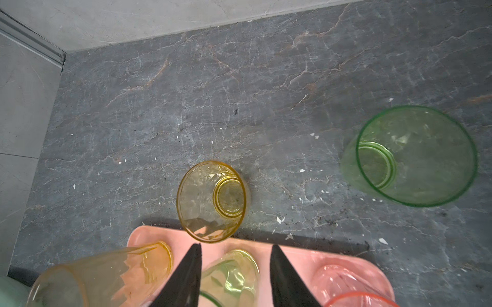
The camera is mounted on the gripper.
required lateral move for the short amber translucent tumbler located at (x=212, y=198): left
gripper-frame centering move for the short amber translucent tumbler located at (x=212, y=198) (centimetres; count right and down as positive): -3.4, 10.0
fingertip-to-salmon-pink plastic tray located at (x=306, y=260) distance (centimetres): 18.5
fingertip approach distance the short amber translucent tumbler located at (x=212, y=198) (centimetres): 15.8
